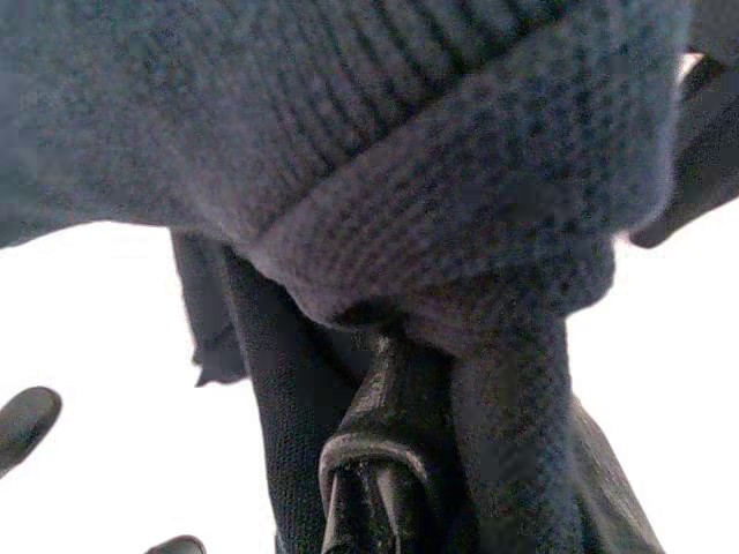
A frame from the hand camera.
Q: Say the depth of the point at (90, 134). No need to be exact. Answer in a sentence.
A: The depth is 7 cm.
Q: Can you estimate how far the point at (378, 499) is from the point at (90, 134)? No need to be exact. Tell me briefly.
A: About 7 cm, straight-line.
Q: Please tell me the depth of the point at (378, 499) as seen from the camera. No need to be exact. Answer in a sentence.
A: It's about 6 cm away.
